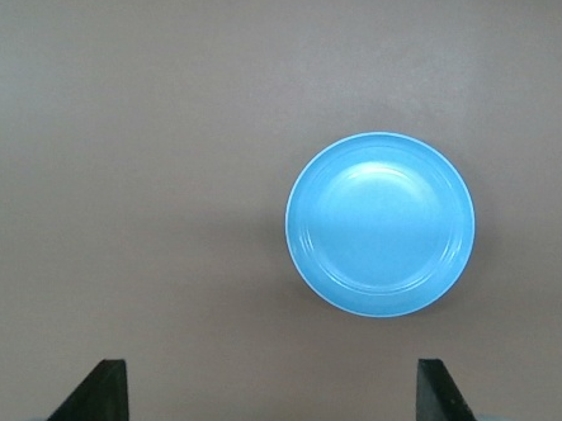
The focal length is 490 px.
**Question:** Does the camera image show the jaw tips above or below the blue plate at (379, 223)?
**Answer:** below

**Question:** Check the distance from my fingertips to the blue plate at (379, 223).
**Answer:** about 15.0 inches

